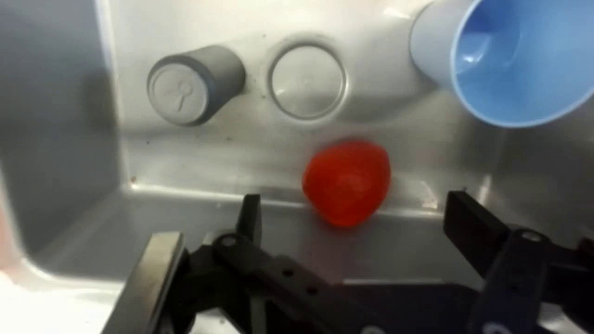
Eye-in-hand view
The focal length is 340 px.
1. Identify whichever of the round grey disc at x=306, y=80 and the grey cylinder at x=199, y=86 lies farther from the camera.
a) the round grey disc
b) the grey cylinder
a
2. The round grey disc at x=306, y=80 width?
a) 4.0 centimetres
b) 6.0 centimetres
a
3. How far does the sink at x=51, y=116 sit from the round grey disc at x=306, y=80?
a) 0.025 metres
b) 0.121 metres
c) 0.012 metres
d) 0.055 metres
b
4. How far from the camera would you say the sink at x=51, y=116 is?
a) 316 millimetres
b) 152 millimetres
b
